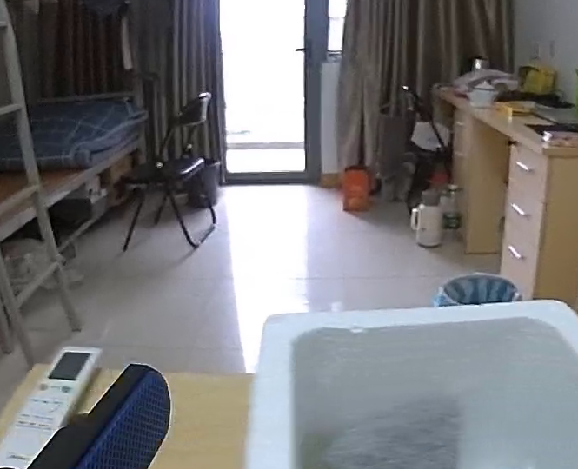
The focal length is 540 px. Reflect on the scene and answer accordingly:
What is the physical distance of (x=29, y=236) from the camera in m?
2.28

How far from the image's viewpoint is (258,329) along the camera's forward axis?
2012 mm

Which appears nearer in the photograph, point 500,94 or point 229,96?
point 500,94

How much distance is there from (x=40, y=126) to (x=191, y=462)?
3156 mm

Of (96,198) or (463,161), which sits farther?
(96,198)

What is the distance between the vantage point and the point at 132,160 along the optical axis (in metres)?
3.53

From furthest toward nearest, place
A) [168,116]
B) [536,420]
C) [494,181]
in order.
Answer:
[168,116], [494,181], [536,420]

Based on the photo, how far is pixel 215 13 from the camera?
339.4cm

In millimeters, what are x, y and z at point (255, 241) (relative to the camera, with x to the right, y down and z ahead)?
(-181, 35, 2853)

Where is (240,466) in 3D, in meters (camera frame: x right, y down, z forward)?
(-0.044, 0.183, 0.396)

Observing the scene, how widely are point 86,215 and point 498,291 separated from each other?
2242mm

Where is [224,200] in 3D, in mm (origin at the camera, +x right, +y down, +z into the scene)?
(-426, -221, 3514)

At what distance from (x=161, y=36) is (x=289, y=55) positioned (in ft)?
2.99

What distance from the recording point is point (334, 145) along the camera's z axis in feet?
12.27

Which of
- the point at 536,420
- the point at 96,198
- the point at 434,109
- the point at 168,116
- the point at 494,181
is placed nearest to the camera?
the point at 536,420

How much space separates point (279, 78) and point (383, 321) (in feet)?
11.70

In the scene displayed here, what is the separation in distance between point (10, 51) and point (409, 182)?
2.37 metres

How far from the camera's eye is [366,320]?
0.950 feet

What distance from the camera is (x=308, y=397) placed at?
27.3 cm

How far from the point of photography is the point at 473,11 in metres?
3.19

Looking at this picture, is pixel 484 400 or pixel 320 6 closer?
pixel 484 400

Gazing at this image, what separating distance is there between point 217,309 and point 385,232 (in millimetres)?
1139

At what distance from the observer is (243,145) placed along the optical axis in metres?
3.83
